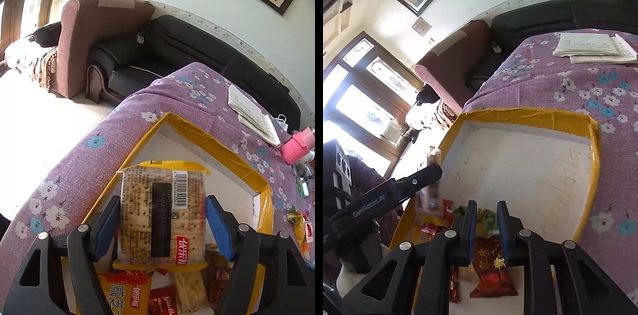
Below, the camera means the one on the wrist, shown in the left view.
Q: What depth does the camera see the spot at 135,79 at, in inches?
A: Around 35.9 in.
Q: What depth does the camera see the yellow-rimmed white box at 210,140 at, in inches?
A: Around 8.3 in.
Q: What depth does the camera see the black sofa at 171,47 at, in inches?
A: Around 43.4 in.
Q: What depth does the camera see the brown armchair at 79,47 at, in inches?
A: Around 30.1 in.
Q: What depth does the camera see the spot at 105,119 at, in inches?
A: Around 8.4 in.
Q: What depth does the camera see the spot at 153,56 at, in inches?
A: Around 45.4 in.
